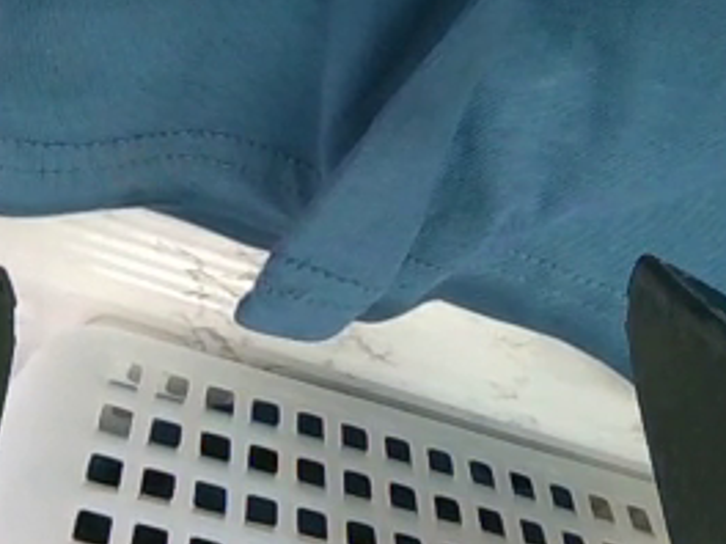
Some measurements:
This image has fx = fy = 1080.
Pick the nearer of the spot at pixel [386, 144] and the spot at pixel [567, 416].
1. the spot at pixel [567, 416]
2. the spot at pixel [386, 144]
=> 2.
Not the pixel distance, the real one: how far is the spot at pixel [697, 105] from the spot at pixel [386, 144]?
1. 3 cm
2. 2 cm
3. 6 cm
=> 3.
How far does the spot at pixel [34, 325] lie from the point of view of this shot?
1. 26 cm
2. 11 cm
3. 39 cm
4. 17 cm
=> 1.
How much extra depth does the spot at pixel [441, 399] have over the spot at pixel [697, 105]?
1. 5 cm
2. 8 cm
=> 2.
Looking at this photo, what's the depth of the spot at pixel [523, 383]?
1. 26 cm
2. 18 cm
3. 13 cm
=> 1.
